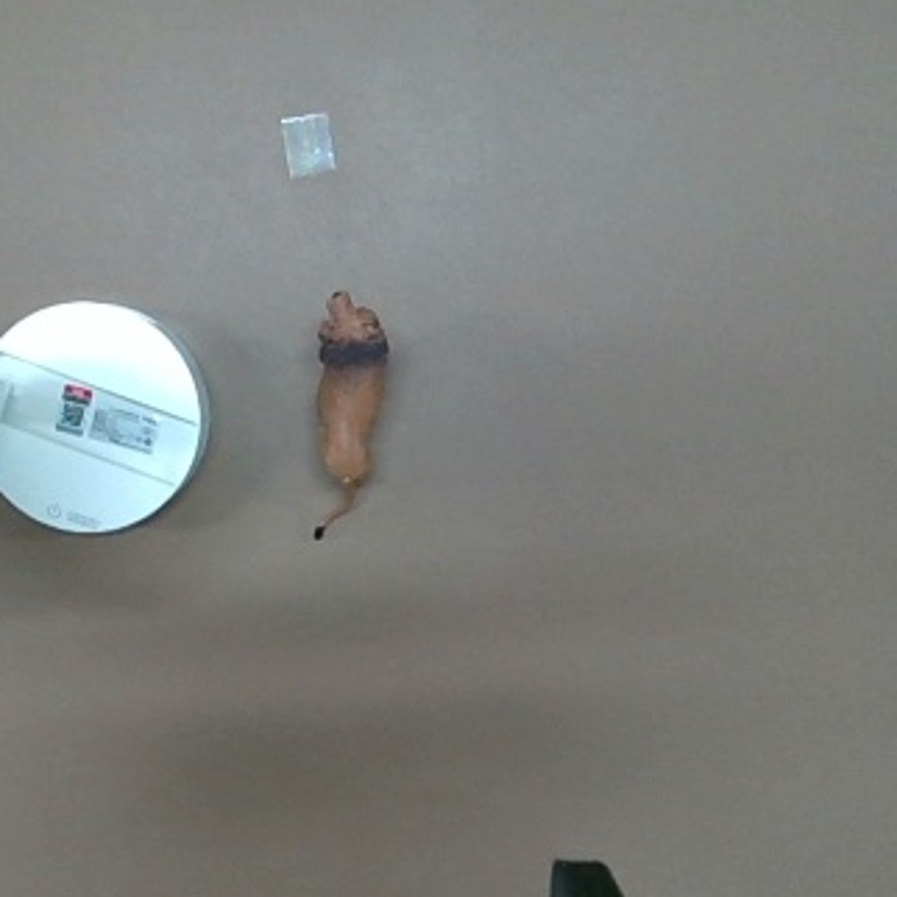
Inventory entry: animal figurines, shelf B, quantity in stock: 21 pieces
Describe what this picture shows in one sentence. Seen from above, a brown animal figurine with a dark-tipped tail lies on a plain greyish-brown surface between a round white device on the left and a small shiny clear square above, with a dark tip poking in at the bottom edge.
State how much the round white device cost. Can't tell from the photo.
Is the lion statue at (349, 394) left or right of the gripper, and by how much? Right by 0.032 metres.
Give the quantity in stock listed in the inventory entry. 21 pieces
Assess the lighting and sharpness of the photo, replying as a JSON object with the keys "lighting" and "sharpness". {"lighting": "dim and uneven, with soft shadows", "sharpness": "slightly soft and grainy"}
